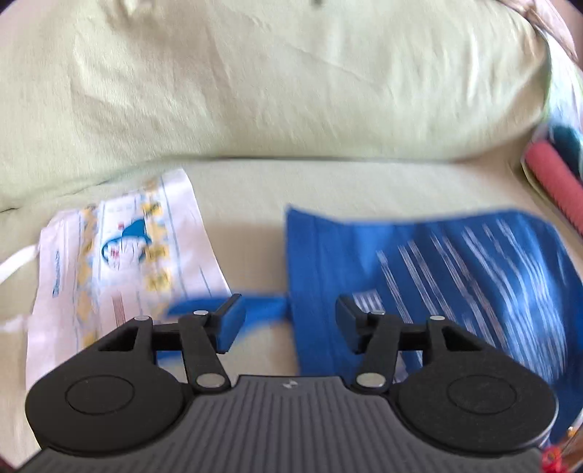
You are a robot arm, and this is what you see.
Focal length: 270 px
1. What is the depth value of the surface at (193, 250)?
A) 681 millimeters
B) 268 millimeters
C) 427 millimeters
B
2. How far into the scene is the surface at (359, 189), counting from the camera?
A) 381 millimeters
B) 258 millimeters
A
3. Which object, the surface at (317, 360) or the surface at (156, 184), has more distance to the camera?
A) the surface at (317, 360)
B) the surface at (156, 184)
B
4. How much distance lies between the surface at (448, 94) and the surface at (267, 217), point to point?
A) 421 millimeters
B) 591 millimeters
A
